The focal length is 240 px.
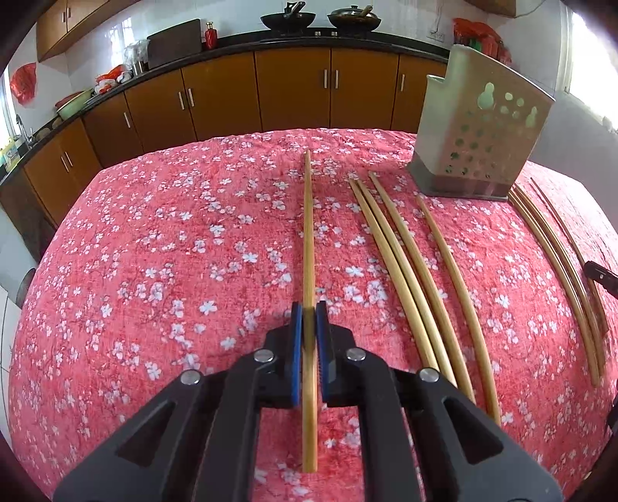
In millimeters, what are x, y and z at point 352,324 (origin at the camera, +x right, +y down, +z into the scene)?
(25, 40, 126)

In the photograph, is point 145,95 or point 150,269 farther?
point 145,95

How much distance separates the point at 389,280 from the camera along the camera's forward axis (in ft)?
0.470

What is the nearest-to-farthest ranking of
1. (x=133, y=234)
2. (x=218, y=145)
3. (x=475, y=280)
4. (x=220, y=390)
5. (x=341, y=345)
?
(x=220, y=390) < (x=341, y=345) < (x=475, y=280) < (x=133, y=234) < (x=218, y=145)

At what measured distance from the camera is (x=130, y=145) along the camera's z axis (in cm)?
103.2

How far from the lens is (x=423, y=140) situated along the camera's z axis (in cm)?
18.7

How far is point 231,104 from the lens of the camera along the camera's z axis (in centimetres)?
101.7

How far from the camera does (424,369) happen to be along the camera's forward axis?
0.221ft

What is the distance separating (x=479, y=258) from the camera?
151 millimetres

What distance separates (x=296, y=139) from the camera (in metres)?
0.263

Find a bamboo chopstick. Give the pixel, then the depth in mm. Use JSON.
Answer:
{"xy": [308, 231], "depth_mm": 165}

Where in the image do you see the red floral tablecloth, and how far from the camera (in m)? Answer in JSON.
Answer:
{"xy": [154, 251], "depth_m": 0.161}

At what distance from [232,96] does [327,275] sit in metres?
1.235

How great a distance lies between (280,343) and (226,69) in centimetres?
127.3

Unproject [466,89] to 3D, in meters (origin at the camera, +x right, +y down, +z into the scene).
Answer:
(0.116, -0.119, 0.113)

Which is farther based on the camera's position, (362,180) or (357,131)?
(357,131)

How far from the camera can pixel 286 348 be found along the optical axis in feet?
0.277

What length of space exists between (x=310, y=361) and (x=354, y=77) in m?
1.321

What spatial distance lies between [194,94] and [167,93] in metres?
0.155

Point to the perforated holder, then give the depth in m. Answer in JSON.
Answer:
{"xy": [479, 128], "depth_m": 0.138}
